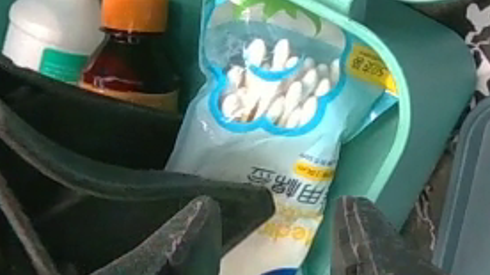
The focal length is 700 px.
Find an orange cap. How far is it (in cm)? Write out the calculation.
Pixel: (126, 9)
Edges: (102, 10), (167, 10)
Span in the image = 167 - 102 = 65 px
Physical span ~ 2.8 cm
Distance = focal length * physical span / span in the image = 700 * 2.8 / 65 = 30.2 cm
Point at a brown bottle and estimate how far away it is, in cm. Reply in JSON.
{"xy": [126, 70], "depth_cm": 29.8}
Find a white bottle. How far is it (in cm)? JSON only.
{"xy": [52, 39], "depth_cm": 30.9}
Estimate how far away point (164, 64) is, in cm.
30.9
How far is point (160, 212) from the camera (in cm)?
22.0
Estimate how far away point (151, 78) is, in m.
0.302
